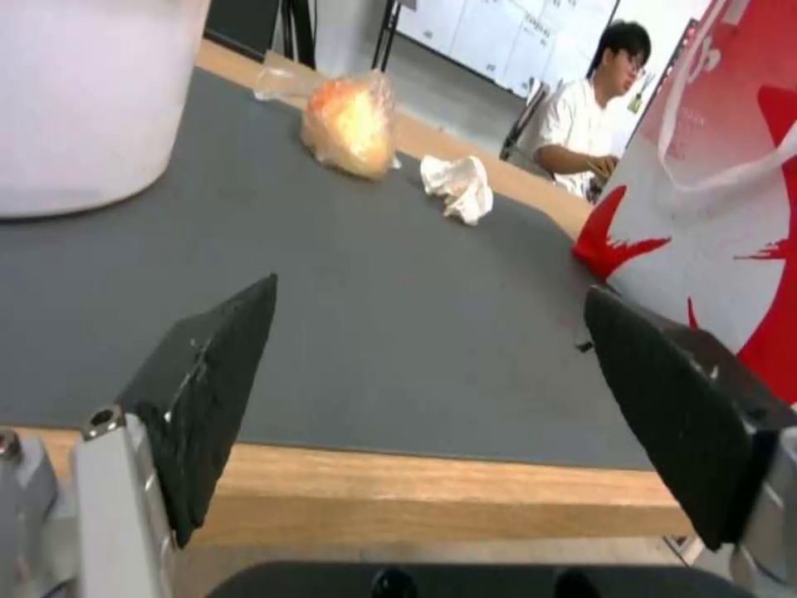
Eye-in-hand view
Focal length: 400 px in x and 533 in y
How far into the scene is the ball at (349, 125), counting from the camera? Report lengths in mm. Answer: 368
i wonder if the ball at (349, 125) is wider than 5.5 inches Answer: No
